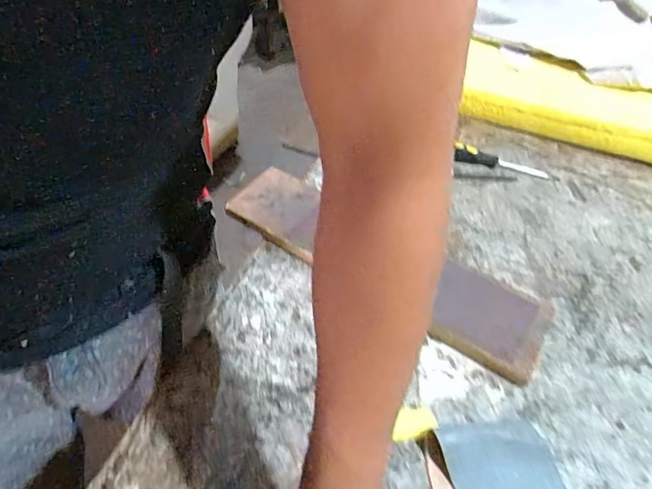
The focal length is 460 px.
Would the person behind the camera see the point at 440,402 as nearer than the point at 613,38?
Yes

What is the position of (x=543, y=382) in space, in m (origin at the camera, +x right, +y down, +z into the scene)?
(0.228, 0.146, 0.544)

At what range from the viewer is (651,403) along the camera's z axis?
1.821 feet

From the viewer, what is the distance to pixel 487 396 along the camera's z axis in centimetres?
52.8

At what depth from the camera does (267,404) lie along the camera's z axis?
1.574 feet

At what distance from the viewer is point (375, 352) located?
0.960 ft

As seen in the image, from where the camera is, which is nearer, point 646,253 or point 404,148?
point 404,148

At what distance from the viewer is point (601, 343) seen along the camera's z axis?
59.4 cm

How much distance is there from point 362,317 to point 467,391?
0.289 m

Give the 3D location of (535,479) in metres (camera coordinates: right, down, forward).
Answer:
(0.188, 0.215, 0.473)

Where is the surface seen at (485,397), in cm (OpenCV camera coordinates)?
(16.2, 16.0, 52.7)

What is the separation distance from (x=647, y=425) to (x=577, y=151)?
478 millimetres

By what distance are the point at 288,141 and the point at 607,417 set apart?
146.4 cm

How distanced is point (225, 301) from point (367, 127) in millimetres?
358

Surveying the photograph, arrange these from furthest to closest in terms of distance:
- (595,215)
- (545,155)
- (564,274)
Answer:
1. (545,155)
2. (595,215)
3. (564,274)

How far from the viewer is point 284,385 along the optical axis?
0.497 metres

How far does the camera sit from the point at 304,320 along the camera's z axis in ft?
1.811

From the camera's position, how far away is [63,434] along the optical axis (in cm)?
49.3

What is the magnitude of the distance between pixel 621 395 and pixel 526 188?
338 millimetres

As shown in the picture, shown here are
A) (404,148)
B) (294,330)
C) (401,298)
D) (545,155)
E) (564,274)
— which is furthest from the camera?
(545,155)

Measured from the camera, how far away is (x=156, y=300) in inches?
15.18

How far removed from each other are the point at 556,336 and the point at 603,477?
0.149 m

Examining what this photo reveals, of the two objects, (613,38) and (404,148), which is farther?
(613,38)
